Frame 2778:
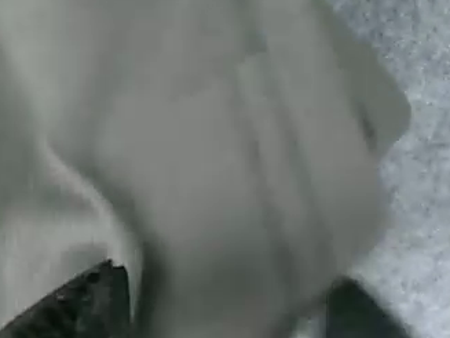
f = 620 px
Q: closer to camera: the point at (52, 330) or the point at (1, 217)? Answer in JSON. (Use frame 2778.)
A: {"value": "point at (52, 330)"}
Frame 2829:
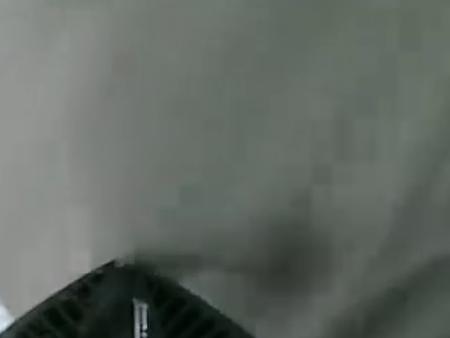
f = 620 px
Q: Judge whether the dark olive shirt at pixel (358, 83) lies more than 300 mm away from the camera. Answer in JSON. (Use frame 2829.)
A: {"value": false}
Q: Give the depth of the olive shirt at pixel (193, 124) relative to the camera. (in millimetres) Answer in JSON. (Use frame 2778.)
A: {"value_mm": 144}
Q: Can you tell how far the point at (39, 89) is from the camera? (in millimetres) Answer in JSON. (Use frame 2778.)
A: {"value_mm": 142}
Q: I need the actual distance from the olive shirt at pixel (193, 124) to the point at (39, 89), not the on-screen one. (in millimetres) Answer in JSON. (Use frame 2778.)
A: {"value_mm": 36}
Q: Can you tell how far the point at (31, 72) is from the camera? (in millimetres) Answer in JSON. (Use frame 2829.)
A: {"value_mm": 137}
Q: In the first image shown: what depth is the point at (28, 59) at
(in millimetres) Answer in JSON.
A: {"value_mm": 140}
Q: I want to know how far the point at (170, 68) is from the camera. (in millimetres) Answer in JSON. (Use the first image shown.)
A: {"value_mm": 141}
